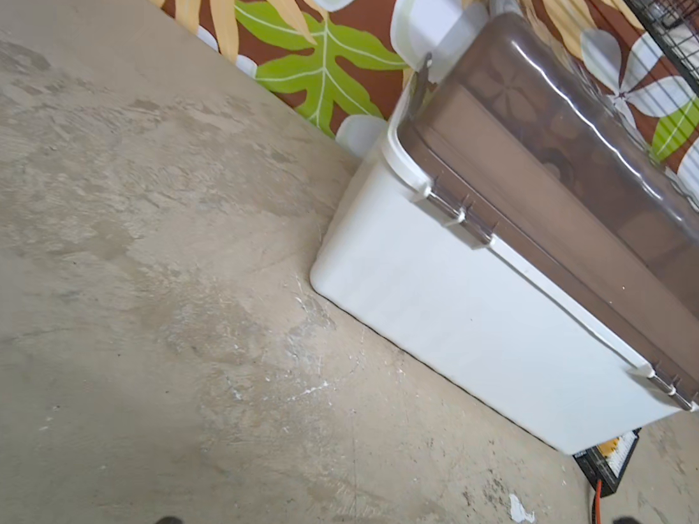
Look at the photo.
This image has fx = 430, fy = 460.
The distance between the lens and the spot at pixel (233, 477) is 23.1 cm.
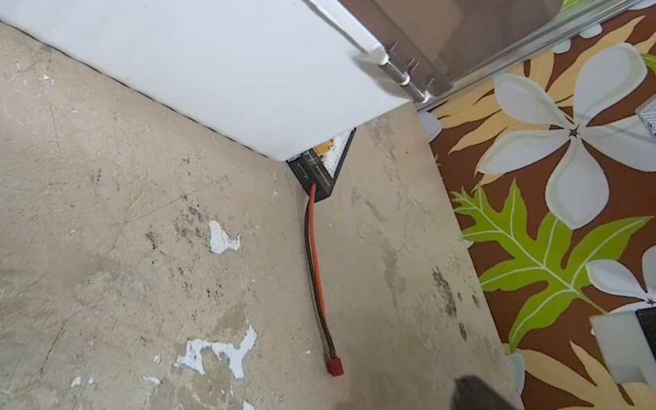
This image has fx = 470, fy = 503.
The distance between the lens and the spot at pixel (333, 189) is 43.3 cm.
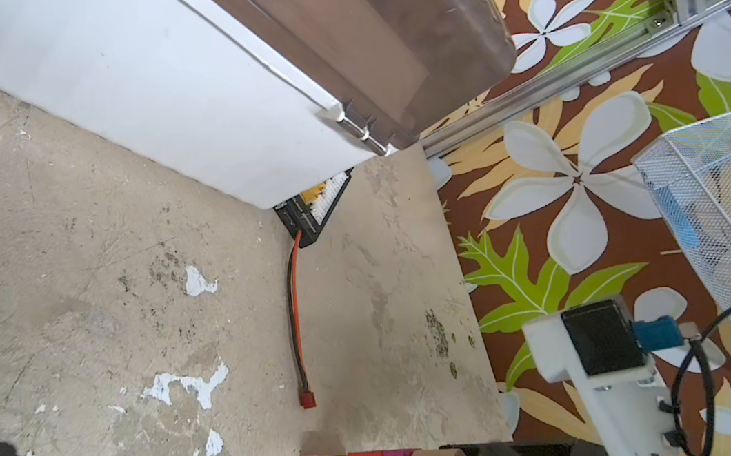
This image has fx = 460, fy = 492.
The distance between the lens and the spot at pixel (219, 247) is 34.1 cm.
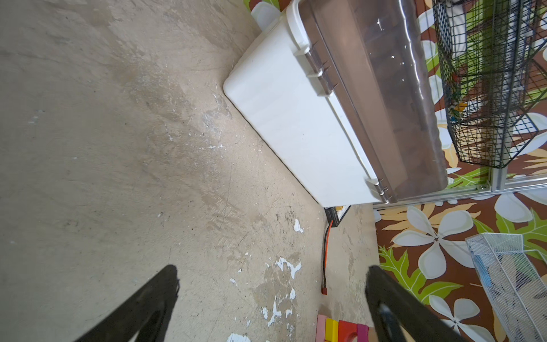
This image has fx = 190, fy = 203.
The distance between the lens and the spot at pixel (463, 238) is 66.0 cm.
